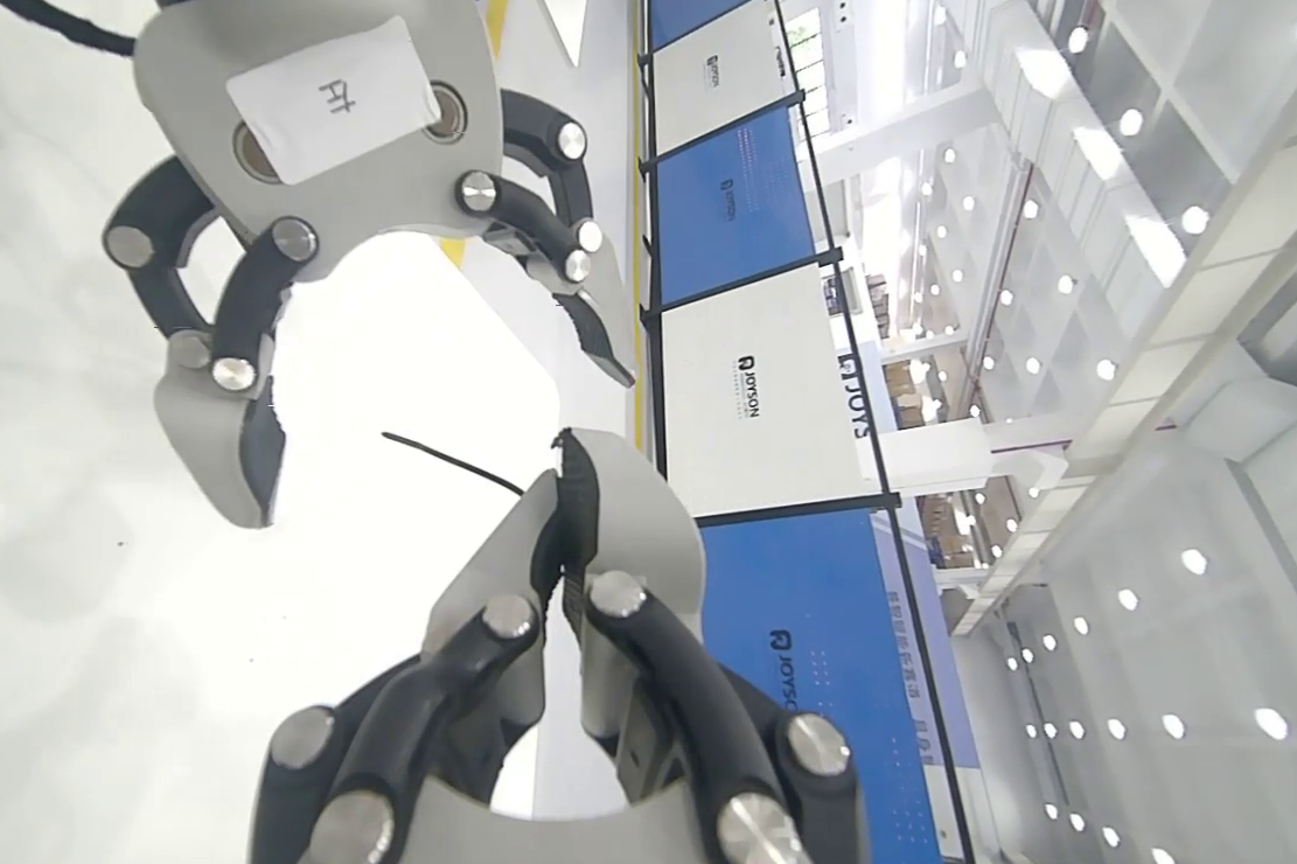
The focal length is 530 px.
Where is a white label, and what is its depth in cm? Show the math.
Position in the image: (328, 104)
Opposite edges: (254, 135), (422, 65)
Size in the image = sqrt((422 - 254)^2 + (135 - 65)^2) = 182 px
Physical size ≈ 4.0 cm
Depth = focal length * physical size / size in the image = 530 * 4.0 / 182 = 11.6 cm
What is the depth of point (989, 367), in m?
5.46
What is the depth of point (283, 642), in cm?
30.3
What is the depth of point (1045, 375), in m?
4.84
